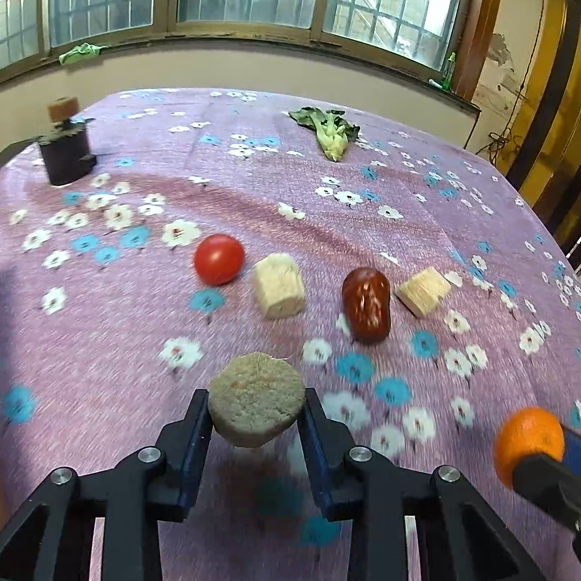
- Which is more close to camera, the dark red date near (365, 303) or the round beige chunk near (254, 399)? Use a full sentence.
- In this photo, of the dark red date near (365, 303) and the round beige chunk near (254, 399), the one closer to the camera is the round beige chunk.
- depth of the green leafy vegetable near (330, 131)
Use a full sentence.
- The distance between the lens and the green leafy vegetable near (330, 131) is 32.4 cm.
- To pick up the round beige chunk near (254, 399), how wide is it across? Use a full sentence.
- Measured across, the round beige chunk near (254, 399) comes to 3.6 cm.
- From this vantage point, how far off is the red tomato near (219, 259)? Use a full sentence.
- The scene depth at the red tomato near (219, 259) is 17.2 cm.
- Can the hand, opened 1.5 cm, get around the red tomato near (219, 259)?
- Nope.
